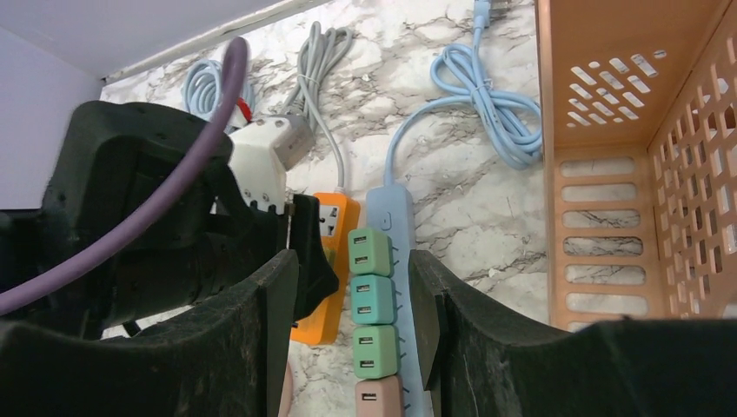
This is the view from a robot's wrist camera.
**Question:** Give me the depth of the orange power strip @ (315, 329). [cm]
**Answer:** 37.6 cm

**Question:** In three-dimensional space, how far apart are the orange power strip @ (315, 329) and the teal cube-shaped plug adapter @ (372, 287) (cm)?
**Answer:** 9.9 cm

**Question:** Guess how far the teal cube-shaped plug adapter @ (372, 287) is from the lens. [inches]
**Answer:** 12.5 in

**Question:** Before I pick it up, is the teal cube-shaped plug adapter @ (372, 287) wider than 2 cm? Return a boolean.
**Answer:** true

